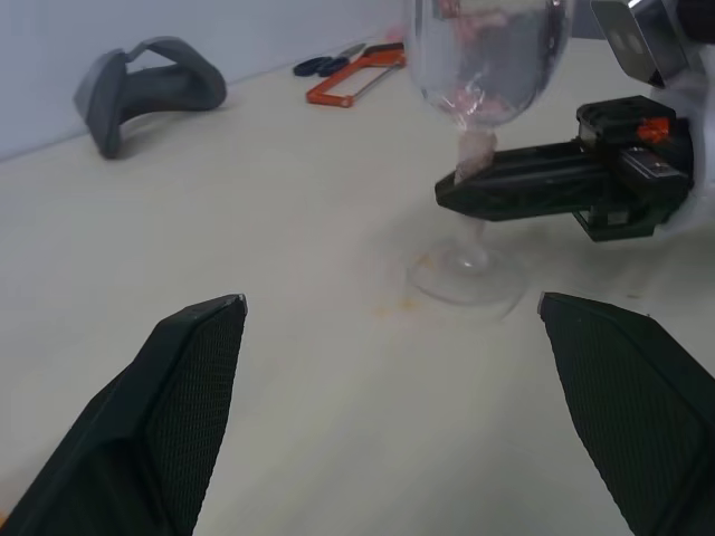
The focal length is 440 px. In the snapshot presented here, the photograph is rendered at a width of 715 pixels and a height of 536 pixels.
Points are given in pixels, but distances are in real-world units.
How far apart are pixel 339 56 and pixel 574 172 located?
563 millimetres

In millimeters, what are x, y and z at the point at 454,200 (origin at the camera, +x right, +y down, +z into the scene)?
(51, -37, 232)

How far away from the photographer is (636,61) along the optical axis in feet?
0.679

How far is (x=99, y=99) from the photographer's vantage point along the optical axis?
0.424 metres

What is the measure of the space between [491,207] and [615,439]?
6.50 inches

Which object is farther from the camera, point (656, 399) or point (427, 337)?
point (427, 337)

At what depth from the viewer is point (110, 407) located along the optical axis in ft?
0.198

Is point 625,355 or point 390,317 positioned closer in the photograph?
point 625,355

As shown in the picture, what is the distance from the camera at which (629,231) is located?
0.219 metres

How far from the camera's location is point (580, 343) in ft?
0.287

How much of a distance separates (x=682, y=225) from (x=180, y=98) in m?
0.524

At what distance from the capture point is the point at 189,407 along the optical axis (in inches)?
2.77

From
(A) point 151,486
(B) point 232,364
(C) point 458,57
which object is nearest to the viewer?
(A) point 151,486

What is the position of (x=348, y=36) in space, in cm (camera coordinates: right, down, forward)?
(-1.5, -40.3, 75.0)

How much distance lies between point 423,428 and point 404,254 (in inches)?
4.93

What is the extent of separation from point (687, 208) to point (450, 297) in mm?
120

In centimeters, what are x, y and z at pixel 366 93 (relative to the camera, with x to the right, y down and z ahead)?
(1.3, -22.5, 55.4)

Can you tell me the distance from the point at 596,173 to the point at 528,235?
0.087 m

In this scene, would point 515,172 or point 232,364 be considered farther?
point 515,172

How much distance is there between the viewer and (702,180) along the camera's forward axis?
186 millimetres

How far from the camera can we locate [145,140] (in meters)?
0.491

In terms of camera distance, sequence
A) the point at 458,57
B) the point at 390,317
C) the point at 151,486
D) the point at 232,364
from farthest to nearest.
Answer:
the point at 390,317, the point at 458,57, the point at 232,364, the point at 151,486

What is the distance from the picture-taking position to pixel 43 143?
0.497 m
